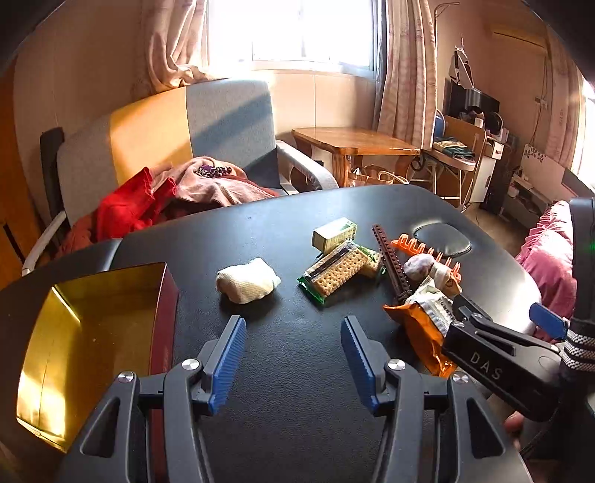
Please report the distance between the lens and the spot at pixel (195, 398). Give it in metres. 0.063 m.
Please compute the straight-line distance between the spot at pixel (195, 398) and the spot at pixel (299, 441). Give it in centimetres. 17.2 cm.
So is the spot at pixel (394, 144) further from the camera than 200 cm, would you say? No.
